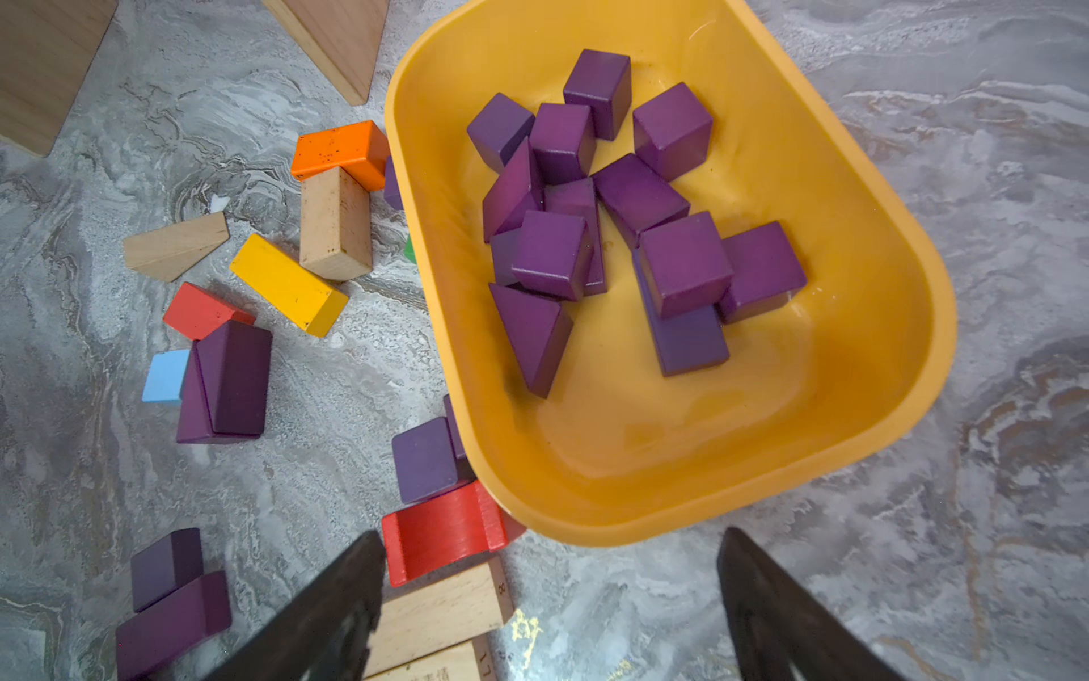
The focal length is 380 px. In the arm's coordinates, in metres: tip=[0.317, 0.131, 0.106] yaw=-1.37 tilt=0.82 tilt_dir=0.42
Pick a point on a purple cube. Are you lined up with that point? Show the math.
Purple cube: at (424, 459)
Going straight down, the gripper lands at: (568, 535)
Error right in the image ≈ -0.074 m
Error up in the image ≈ 0.023 m
Image right, in the arm's axes = (cos(yaw), sin(yaw)) = (cos(-1.37), sin(-1.37)) = (0.199, -0.980)
Image up, in the arm's axes = (-sin(yaw), cos(yaw)) = (0.980, 0.199)
Move = error right · image right + error up · image up = -0.074 · (0.199, -0.980) + 0.023 · (0.980, 0.199) = (0.008, 0.077) m
Goal = tip + move = (0.317, 0.131) + (0.008, 0.077) = (0.325, 0.208) m
Distance to move = √(0.008² + 0.077²) = 0.077 m
Lined up (within 0.02 m)? 0.077 ≥ 0.02, so no
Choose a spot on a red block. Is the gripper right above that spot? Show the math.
Red block: at (442, 530)
Going straight down, the gripper lands at: (568, 535)
Error right in the image ≈ -0.070 m
Error up in the image ≈ -0.006 m
Image right, in the arm's axes = (cos(yaw), sin(yaw)) = (cos(-1.37), sin(-1.37)) = (0.199, -0.980)
Image up, in the arm's axes = (-sin(yaw), cos(yaw)) = (0.980, 0.199)
Move = error right · image right + error up · image up = -0.070 · (0.199, -0.980) + (-0.006) · (0.980, 0.199) = (-0.020, 0.067) m
Goal = tip + move = (0.317, 0.131) + (-0.020, 0.067) = (0.297, 0.198) m
Distance to move = √((-0.020)² + 0.067²) = 0.070 m
Lined up (within 0.02 m)? 0.070 ≥ 0.02, so no
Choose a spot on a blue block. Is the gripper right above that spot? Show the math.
Blue block: at (164, 374)
Going straight down, the gripper lands at: (568, 535)
Error right in the image ≈ -0.256 m
Error up in the image ≈ 0.070 m
Image right, in the arm's axes = (cos(yaw), sin(yaw)) = (cos(-1.37), sin(-1.37)) = (0.199, -0.980)
Image up, in the arm's axes = (-sin(yaw), cos(yaw)) = (0.980, 0.199)
Move = error right · image right + error up · image up = -0.256 · (0.199, -0.980) + 0.070 · (0.980, 0.199) = (0.018, 0.265) m
Goal = tip + move = (0.317, 0.131) + (0.018, 0.265) = (0.335, 0.396) m
Distance to move = √(0.018² + 0.265²) = 0.266 m
Lined up (within 0.02 m)? 0.266 ≥ 0.02, so no
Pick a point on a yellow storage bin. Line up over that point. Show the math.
Yellow storage bin: at (885, 235)
Going straight down, the gripper lands at: (568, 535)
Error right in the image ≈ 0.108 m
Error up in the image ≈ 0.087 m
Image right, in the arm's axes = (cos(yaw), sin(yaw)) = (cos(-1.37), sin(-1.37)) = (0.199, -0.980)
Image up, in the arm's axes = (-sin(yaw), cos(yaw)) = (0.980, 0.199)
Move = error right · image right + error up · image up = 0.108 · (0.199, -0.980) + 0.087 · (0.980, 0.199) = (0.107, -0.089) m
Goal = tip + move = (0.317, 0.131) + (0.107, -0.089) = (0.424, 0.042) m
Distance to move = √(0.107² + (-0.089)²) = 0.139 m
Lined up before the move (within 0.02 m)? 0.139 ≥ 0.02, so no
